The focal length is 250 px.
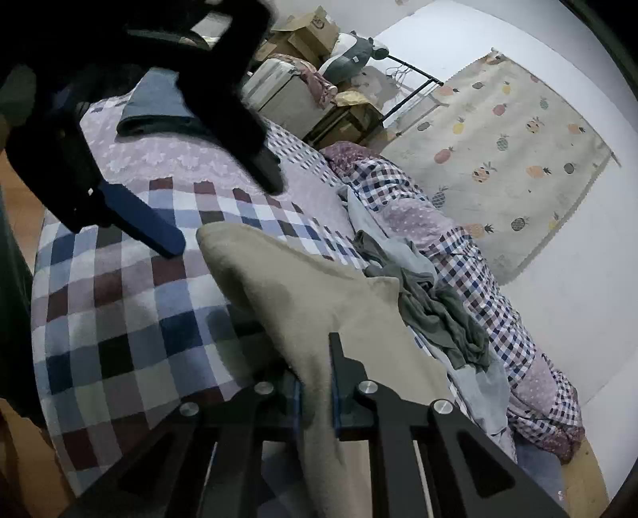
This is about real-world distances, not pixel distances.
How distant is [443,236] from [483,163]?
32.39 inches

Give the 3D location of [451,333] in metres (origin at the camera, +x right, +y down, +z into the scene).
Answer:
(0.307, 0.127, 0.481)

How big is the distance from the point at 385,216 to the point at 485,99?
1302 millimetres

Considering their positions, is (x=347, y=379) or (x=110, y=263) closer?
(x=347, y=379)

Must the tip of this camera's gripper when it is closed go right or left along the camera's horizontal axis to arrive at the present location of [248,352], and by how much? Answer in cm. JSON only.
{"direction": "left", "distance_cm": 4.0}

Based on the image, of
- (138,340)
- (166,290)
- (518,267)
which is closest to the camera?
(138,340)

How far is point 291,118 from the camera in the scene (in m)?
1.088

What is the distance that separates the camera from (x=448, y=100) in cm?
114.4

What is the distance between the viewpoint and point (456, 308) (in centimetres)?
53.7

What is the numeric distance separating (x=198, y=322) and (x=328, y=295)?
0.368ft

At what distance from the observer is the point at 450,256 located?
77.7 centimetres

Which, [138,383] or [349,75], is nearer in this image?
[138,383]

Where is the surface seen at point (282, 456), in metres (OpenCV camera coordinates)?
(-0.017, 0.094, 0.103)

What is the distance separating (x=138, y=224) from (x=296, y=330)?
9.0 cm

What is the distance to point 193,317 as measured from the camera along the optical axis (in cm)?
12.5

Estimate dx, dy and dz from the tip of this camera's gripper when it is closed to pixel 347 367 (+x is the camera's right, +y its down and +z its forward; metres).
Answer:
(0.012, 0.000, -0.037)

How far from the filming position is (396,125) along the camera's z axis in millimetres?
1359

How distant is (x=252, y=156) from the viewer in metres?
0.071

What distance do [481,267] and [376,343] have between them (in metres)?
0.898

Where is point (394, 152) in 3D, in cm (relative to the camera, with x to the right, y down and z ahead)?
(51.7, -80.6, 138.8)

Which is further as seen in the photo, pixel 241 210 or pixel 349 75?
pixel 349 75

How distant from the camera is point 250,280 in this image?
117 millimetres

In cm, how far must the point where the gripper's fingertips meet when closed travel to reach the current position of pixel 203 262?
9.3

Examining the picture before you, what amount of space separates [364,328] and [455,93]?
1808 millimetres

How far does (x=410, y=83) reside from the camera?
4.013ft

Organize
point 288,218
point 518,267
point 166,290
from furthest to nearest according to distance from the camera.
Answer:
point 518,267 → point 288,218 → point 166,290

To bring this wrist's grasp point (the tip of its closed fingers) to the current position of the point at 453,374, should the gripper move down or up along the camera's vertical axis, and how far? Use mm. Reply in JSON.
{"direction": "down", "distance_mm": 155}
